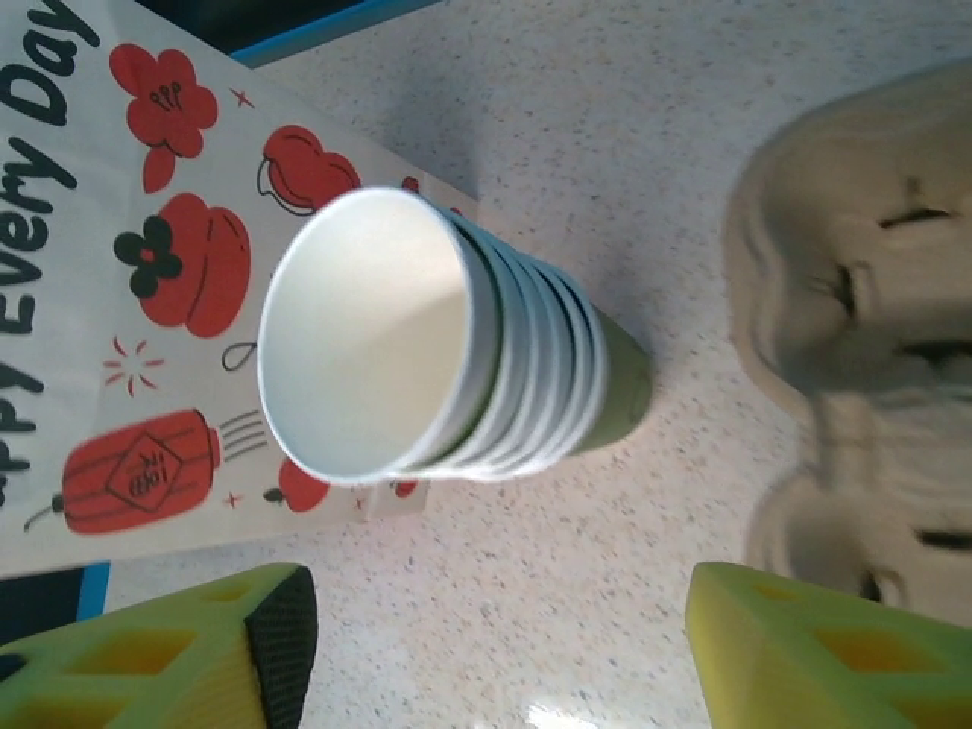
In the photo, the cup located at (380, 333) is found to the left of the gripper.
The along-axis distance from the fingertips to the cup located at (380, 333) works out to fourteen centimetres.
